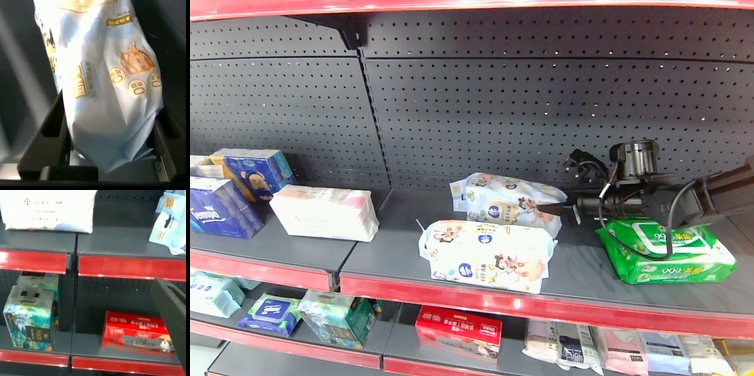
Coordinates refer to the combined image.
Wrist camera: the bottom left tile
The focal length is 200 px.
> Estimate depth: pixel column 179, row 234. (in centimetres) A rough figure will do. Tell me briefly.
Depth: 42 cm.
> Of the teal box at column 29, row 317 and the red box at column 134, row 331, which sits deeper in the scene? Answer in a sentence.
The red box is further away.
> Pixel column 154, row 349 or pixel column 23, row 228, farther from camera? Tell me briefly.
Probably pixel column 154, row 349.
